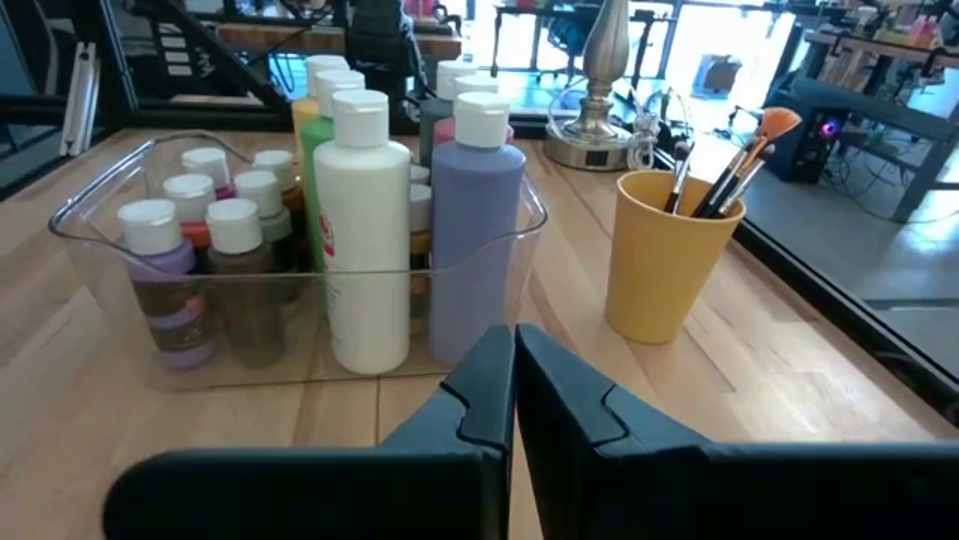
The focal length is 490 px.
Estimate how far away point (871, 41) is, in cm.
292.9
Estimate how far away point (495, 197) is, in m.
0.247
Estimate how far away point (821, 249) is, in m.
2.390
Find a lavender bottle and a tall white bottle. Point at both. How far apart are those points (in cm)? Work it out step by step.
Lavender bottle: at (477, 164), depth ≈ 24.2 cm
Tall white bottle: at (361, 162), depth ≈ 22.9 cm
Gap in the image plane ≈ 5.4 cm
Depth gap = 24.2 - 22.9 = 1.3 cm
Distance = √(gap in the image plane² + depth gap²) = √(5.4² + 1.3²) = 5.6 cm
